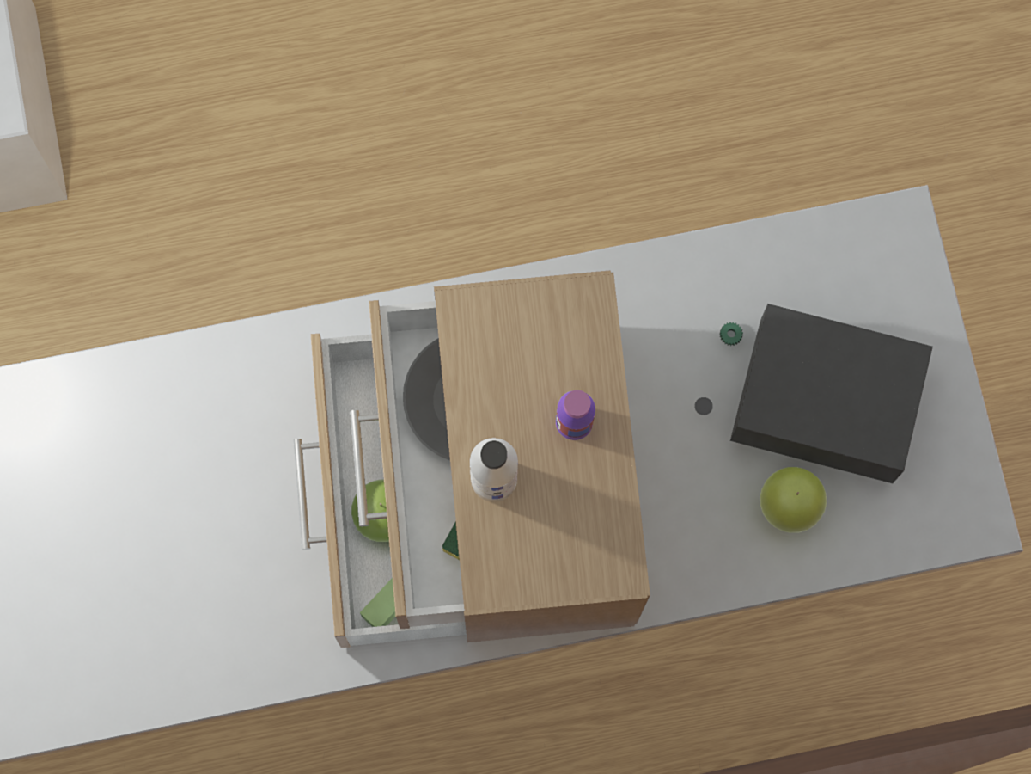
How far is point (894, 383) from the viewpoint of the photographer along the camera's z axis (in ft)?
9.27

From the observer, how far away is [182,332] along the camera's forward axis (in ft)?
9.58

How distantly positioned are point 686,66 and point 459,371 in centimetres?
142.4

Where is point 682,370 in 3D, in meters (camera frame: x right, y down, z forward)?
(0.217, -0.022, 2.914)

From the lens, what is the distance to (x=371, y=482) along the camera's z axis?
2.81 metres

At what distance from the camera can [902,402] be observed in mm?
2819

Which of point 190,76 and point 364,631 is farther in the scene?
point 190,76

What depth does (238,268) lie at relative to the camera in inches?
150.40

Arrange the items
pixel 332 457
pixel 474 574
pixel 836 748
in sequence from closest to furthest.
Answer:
pixel 836 748 → pixel 474 574 → pixel 332 457

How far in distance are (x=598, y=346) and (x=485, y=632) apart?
38.6 cm

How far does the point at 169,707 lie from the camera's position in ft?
9.21

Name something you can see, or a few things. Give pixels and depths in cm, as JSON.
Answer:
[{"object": "bottle", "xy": [493, 469], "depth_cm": 248.9}]

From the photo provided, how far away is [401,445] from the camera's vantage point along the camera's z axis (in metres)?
2.75

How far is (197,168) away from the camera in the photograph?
3.86 metres

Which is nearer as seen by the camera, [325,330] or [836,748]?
[836,748]

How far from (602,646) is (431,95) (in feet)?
3.28

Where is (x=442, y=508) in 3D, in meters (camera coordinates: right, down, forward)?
(-0.089, 0.148, 2.733)

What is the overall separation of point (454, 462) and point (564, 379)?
0.16m
